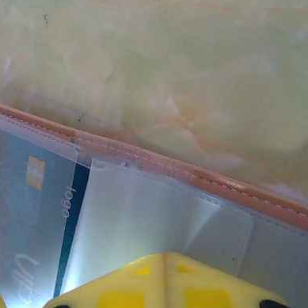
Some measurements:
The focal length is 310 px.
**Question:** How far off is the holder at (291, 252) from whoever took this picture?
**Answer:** It's roughly 80 millimeters from the lens.

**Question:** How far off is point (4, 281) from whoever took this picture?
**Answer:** It's roughly 130 millimeters from the lens.

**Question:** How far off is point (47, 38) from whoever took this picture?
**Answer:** It's roughly 120 millimeters from the lens.

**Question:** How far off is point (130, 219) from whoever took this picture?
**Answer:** It's roughly 96 millimeters from the lens.

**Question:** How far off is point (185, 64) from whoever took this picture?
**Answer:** It's roughly 93 millimeters from the lens.

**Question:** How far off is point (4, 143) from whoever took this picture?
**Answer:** It's roughly 119 millimeters from the lens.

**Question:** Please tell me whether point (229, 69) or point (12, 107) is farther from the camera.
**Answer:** Point (12, 107) is deeper.

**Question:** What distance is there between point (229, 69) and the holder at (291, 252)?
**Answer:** approx 52 millimeters

